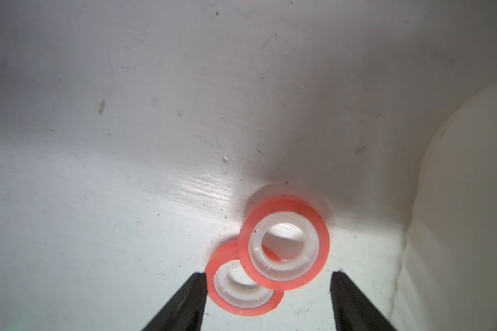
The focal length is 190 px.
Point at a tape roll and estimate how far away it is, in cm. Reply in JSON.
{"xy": [244, 299], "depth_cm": 14.1}
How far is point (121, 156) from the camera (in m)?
0.11
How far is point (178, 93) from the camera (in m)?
0.10
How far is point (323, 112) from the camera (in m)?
0.10
